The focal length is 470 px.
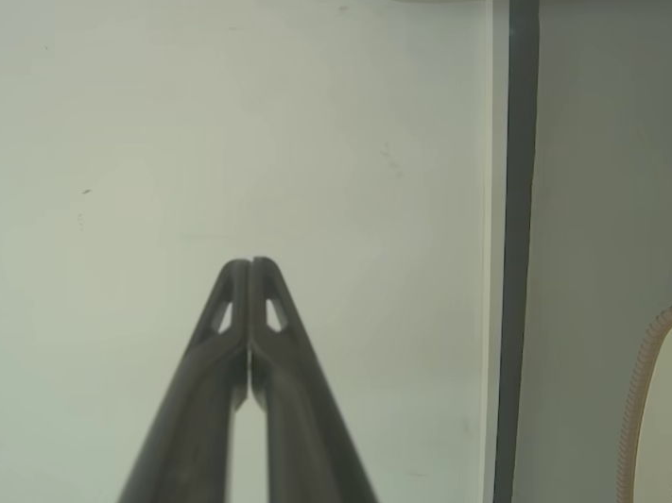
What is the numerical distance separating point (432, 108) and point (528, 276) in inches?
10.76

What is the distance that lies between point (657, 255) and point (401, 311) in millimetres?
304

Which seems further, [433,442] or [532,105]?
[433,442]

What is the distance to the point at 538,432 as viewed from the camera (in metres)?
0.720

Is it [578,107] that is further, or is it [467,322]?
[467,322]

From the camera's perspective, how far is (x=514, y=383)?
2.481 feet

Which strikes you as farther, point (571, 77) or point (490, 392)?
point (490, 392)

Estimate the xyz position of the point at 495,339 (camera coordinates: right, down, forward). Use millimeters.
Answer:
(247, 138, 759)

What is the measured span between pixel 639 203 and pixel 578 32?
0.197 m

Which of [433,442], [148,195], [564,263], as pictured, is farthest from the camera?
[433,442]

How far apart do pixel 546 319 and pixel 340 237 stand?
0.306 metres

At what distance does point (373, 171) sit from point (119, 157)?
0.313 m

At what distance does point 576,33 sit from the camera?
546 mm

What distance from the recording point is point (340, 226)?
61.6 cm

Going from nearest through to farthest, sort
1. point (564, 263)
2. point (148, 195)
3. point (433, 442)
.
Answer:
point (148, 195) < point (564, 263) < point (433, 442)

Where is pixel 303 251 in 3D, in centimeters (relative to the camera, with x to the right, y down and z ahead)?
(-4.3, 0.0, 61.0)

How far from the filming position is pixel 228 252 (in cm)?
57.5

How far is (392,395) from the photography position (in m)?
0.733

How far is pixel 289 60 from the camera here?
1.742 ft

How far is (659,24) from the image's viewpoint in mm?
464

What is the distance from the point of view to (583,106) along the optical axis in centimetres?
56.0

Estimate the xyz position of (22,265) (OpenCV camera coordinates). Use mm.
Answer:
(-374, 16, 502)

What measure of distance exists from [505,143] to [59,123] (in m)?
0.556
